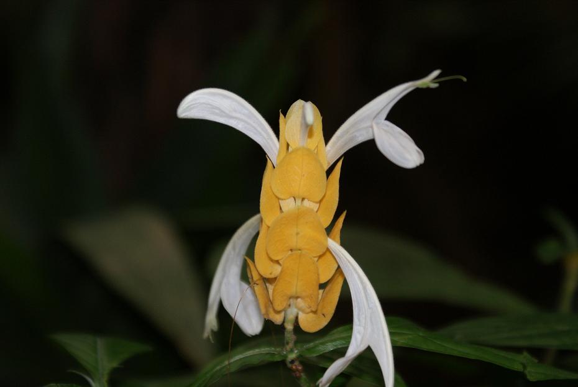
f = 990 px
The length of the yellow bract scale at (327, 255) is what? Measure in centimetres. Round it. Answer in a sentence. The overall length of the yellow bract scale at (327, 255) works out to 2 centimetres.
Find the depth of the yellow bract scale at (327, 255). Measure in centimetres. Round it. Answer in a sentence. The yellow bract scale at (327, 255) appears at a camera distance of 28 centimetres.
